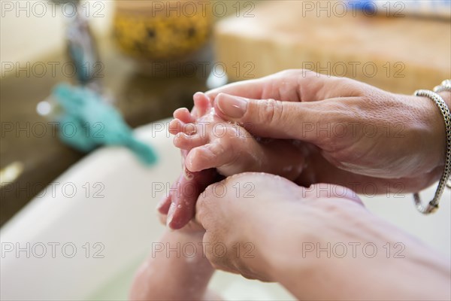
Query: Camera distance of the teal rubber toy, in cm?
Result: 55.3 cm
